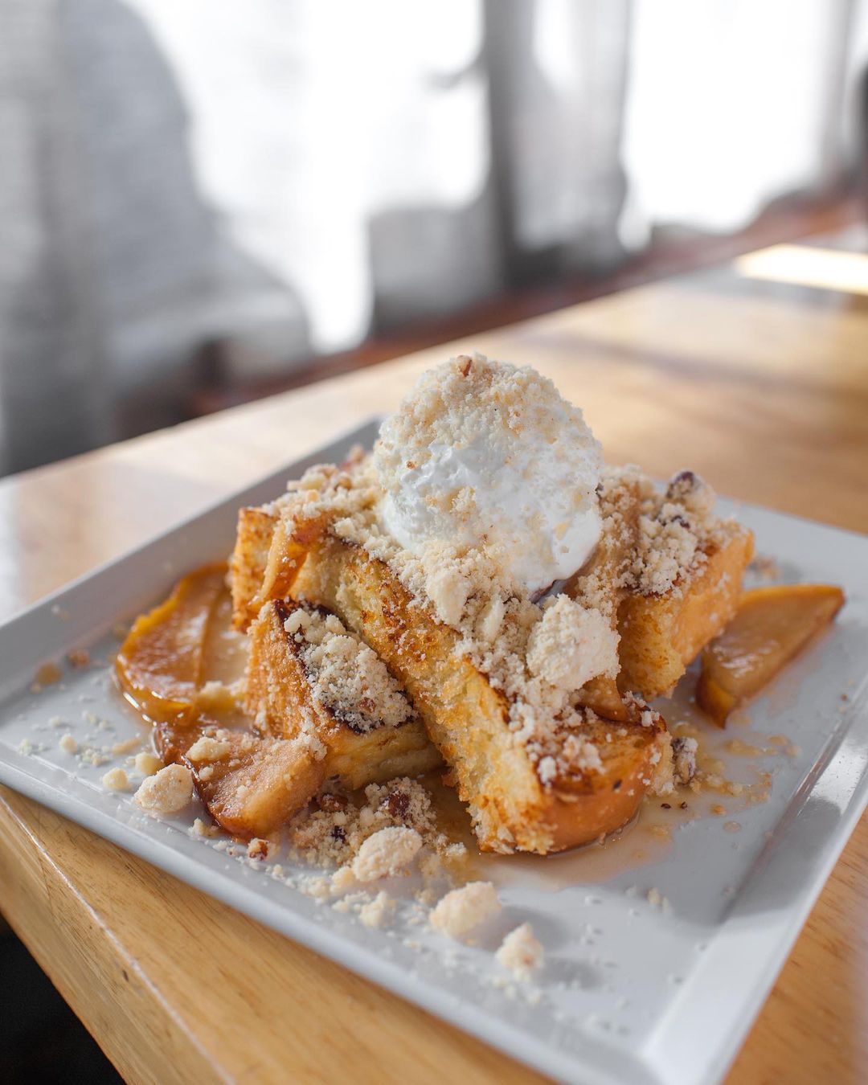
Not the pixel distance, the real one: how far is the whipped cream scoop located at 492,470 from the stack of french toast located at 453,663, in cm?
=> About 5.3 centimeters.
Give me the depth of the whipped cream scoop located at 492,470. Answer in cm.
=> About 43.5 centimeters.
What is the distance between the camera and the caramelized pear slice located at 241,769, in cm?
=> About 43.2 centimeters.
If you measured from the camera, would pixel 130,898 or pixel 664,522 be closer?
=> Pixel 130,898.
